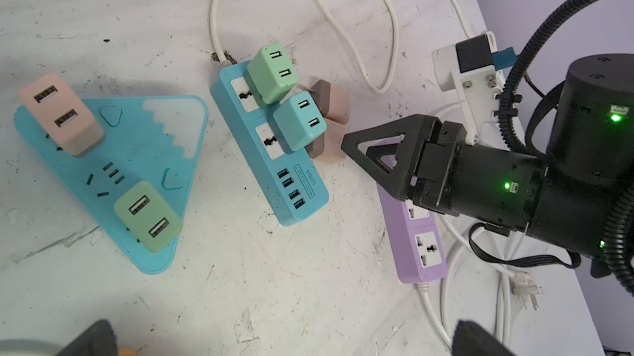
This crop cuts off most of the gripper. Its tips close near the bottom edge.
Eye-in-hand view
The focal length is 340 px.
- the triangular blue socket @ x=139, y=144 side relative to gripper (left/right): left
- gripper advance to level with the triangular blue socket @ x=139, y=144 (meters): 0.18
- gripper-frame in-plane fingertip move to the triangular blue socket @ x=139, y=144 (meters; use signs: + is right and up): (-0.11, -0.03)
